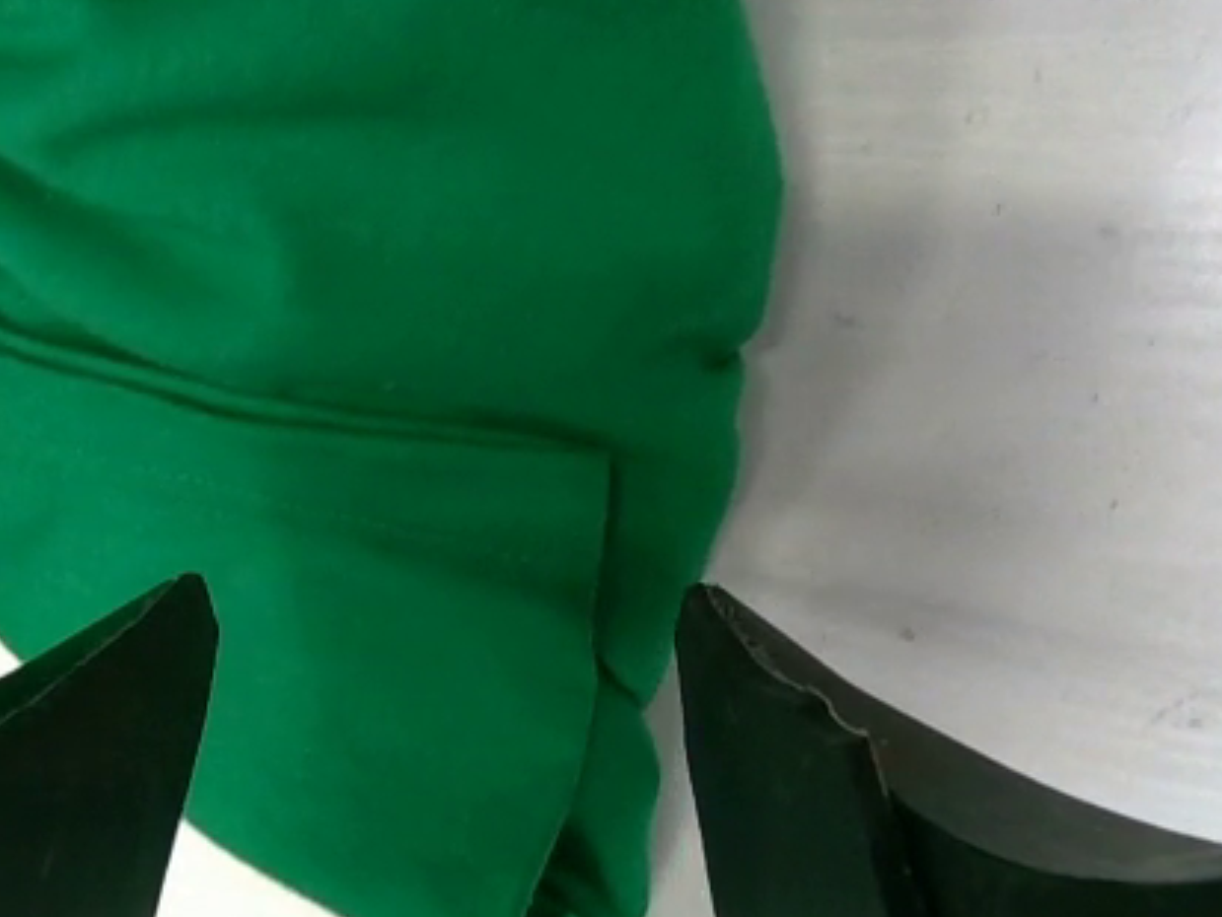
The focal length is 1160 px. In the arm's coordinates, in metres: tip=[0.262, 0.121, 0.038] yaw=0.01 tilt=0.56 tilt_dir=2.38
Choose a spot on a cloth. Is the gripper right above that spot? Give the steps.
Cloth: pixel (217, 167)
Where the gripper would land: (472, 576)
Offset right in the picture ≈ -0.018 m
Offset up in the picture ≈ 0.057 m
Picture right, in the arm's axes = (cos(yaw), sin(yaw)) = (cos(0.01), sin(0.01)) = (1.000, 0.010)
Picture up, in the arm's axes = (-sin(yaw), cos(yaw)) = (-0.010, 1.000)
Move = offset right × picture right + offset up × picture up = -0.018 × (1.000, 0.010) + 0.057 × (-0.010, 1.000) = (-0.019, 0.057) m
Target = tip + move = (0.262, 0.121) + (-0.019, 0.057) = (0.243, 0.178) m
Length of the move = √((-0.019)² + 0.057²) = 0.060 m
Lined up (within 0.02 m)? 0.060 ≥ 0.02, so no
